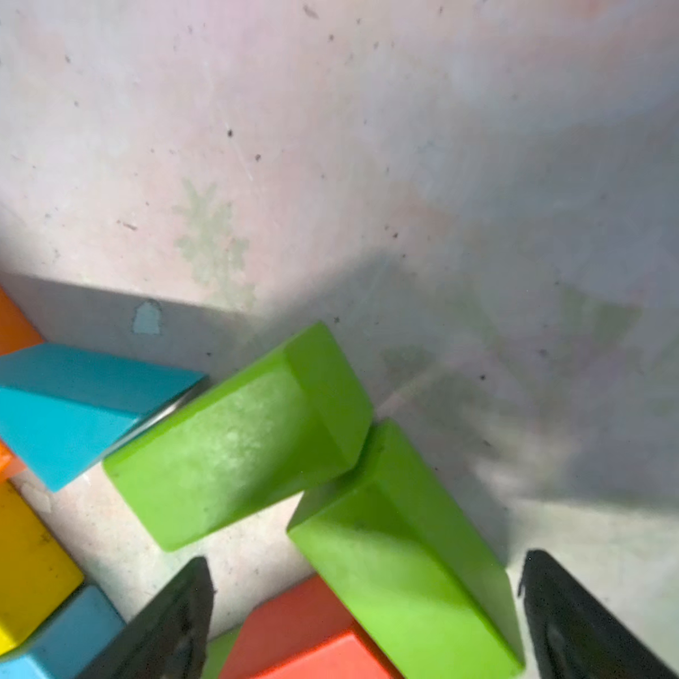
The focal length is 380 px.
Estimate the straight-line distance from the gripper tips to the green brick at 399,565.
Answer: Distance is 1.1 centimetres.
